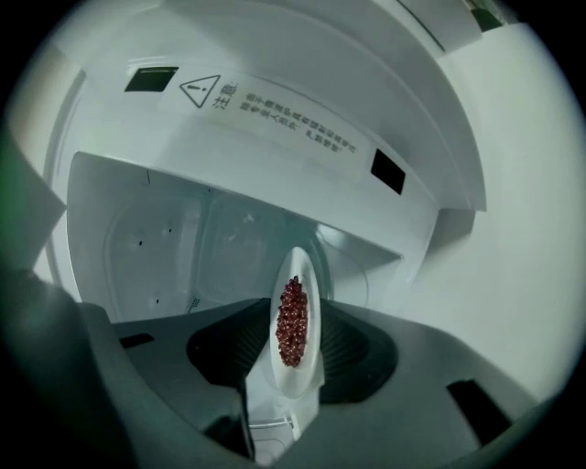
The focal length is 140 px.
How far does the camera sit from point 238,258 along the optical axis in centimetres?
29.7

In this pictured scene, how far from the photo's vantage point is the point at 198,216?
22.8 cm

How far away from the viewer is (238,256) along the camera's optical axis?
296mm

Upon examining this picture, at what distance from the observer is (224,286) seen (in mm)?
301

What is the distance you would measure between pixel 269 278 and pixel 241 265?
0.239 feet

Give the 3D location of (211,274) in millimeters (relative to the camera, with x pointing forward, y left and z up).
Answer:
(289, 189, -96)

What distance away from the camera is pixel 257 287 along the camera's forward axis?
31.4cm

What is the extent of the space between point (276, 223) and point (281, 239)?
0.036m

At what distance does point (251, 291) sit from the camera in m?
0.314

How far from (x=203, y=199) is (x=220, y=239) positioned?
0.305 feet

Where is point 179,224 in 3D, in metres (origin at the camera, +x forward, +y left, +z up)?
(0.186, 0.184, 0.013)

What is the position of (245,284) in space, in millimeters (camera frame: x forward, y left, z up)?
(310, 113, -123)

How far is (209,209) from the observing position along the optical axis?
0.831 ft

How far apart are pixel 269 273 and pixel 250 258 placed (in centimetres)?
5.6

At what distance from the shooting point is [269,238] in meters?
0.302

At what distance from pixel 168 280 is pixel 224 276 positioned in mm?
126

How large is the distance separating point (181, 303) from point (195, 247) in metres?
0.128

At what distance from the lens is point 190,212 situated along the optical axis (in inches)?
8.06
